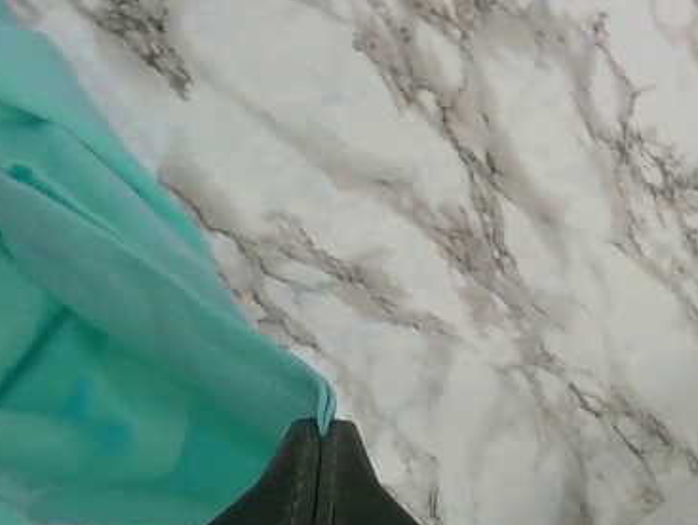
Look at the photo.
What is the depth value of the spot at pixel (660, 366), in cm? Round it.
Approximately 47 cm.
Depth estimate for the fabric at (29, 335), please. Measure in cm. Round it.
Maybe 32 cm.
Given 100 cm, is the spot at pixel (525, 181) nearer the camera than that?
yes
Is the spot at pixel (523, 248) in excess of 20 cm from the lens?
yes
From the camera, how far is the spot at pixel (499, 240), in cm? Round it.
45 cm.
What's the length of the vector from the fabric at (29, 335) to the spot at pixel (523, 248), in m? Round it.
Close to 0.28 m.
